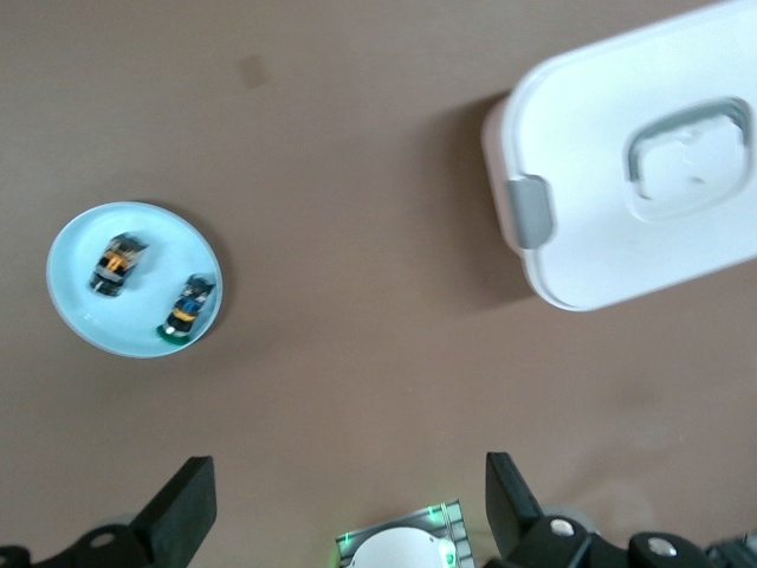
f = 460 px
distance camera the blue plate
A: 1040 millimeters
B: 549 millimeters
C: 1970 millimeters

B

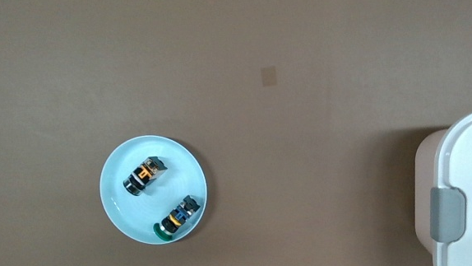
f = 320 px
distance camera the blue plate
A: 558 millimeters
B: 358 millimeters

A

